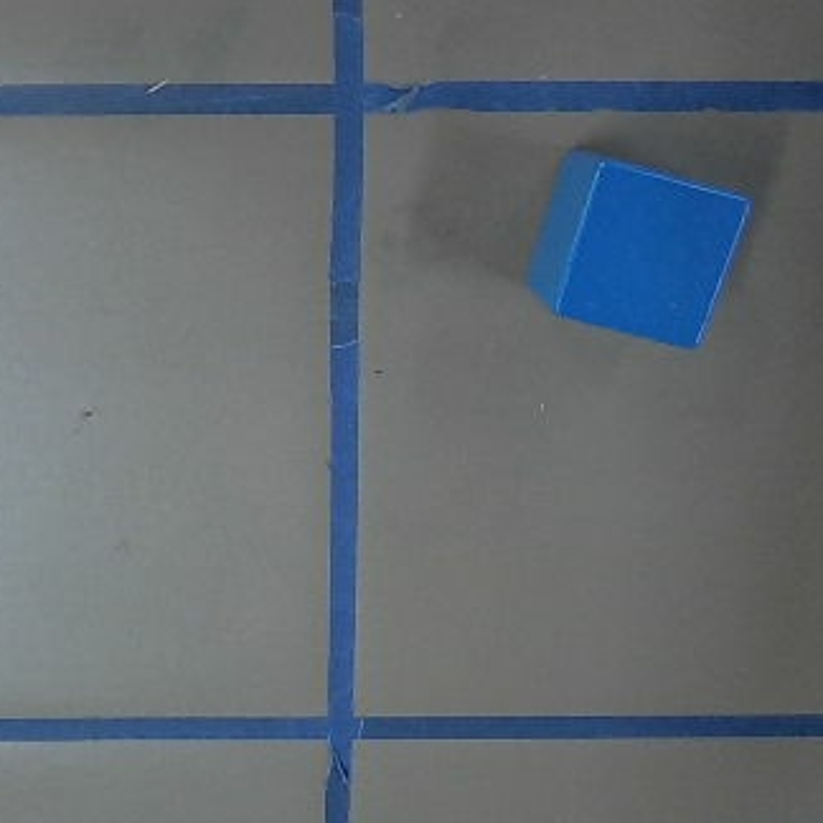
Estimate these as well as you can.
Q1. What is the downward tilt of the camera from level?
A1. 73°

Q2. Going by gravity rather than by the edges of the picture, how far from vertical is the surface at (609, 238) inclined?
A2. 88°

